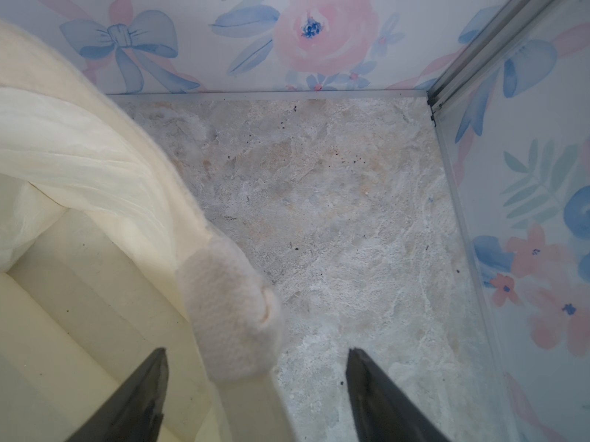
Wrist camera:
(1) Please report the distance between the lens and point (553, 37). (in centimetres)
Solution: 34.3 cm
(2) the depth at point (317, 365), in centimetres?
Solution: 32.0 cm
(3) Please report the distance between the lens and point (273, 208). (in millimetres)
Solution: 357 mm
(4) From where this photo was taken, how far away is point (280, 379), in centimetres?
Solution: 30.7 cm
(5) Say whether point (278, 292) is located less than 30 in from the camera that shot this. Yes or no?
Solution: Yes
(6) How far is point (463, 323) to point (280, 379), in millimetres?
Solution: 258 mm
